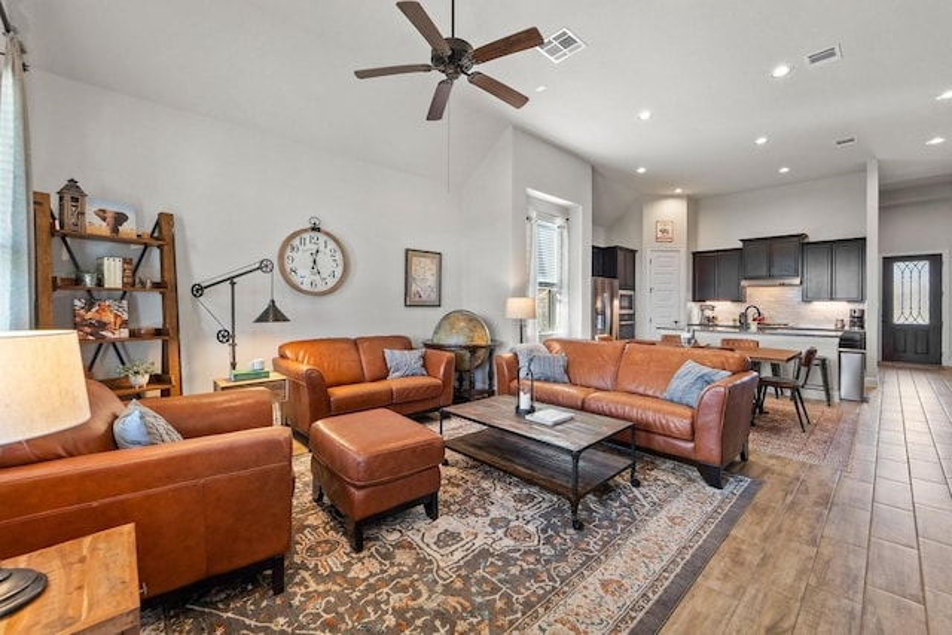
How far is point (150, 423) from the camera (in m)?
1.754
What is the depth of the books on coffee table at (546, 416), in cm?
297.7
